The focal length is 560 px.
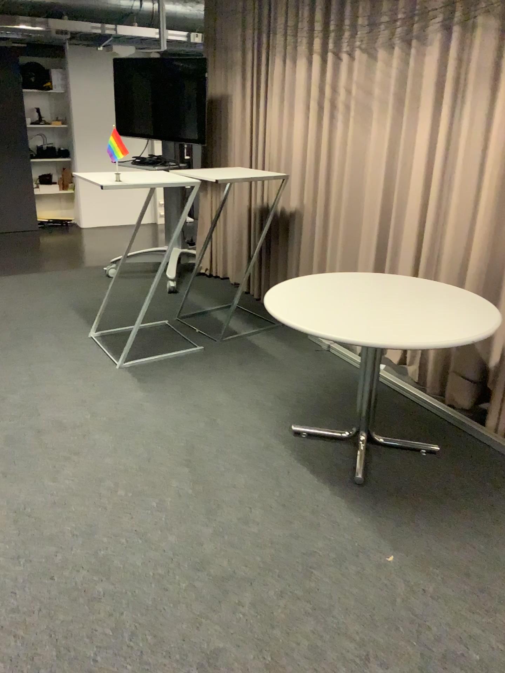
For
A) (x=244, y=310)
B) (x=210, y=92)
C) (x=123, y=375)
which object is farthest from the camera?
(x=210, y=92)

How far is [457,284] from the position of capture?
2934 mm

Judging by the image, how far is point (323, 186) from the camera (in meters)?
3.75

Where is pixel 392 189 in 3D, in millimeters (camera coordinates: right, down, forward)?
(798, -795, 3193)

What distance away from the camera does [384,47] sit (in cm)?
307

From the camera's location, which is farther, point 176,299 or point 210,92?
point 210,92

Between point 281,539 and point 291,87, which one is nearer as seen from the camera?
point 281,539

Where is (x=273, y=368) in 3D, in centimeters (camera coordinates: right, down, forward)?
(14, 24, 348)

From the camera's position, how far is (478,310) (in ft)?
7.59

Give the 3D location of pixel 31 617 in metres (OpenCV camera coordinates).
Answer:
(-0.68, 0.89, 1.74)

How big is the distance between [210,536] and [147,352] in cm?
179

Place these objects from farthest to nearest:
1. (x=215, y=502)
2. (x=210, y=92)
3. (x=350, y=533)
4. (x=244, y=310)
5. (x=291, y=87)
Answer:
(x=210, y=92) > (x=244, y=310) > (x=291, y=87) > (x=215, y=502) > (x=350, y=533)

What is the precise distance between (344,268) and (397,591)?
2.18 meters

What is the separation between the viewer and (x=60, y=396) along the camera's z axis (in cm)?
307

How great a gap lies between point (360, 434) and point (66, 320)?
2.50 m

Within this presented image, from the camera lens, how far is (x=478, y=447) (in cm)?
266

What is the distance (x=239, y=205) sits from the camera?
4.89 meters

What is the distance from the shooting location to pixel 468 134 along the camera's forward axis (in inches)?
107

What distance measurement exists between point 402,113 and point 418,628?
8.17 feet

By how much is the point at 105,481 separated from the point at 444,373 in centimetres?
188

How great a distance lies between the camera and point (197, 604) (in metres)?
1.79

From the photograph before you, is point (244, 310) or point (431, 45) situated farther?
point (244, 310)

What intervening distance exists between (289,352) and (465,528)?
1.75 metres
